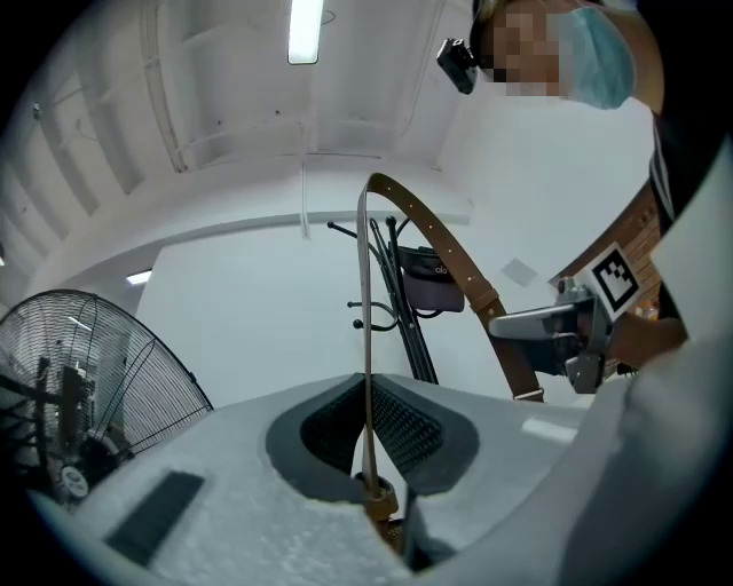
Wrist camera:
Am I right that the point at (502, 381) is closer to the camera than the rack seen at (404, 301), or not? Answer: no
